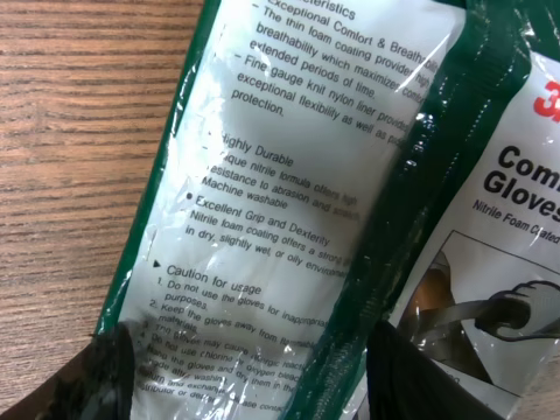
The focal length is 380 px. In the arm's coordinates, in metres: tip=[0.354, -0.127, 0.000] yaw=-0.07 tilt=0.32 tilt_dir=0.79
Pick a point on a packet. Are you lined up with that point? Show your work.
Packet: pixel (309, 70)
Spot straight below the gripper: (256, 344)
Gap right in the image ~ 0.008 m
Gap up in the image ~ 0.065 m
Image right, in the arm's axes = (cos(yaw), sin(yaw)) = (cos(-0.07), sin(-0.07)) = (0.998, -0.070)
Image up, in the arm's axes = (-sin(yaw), cos(yaw)) = (0.070, 0.998)
Move = gap right * image right + gap up * image up = 0.008 * (0.998, -0.070) + 0.065 * (0.070, 0.998) = (0.013, 0.064) m
New position = tip + move = (0.354, -0.127) + (0.013, 0.064) = (0.367, -0.063) m
Distance to move = sqrt(0.013**2 + 0.064**2) = 0.065 m
Lined up (within 0.02 m)? 0.065 >= 0.02, so no
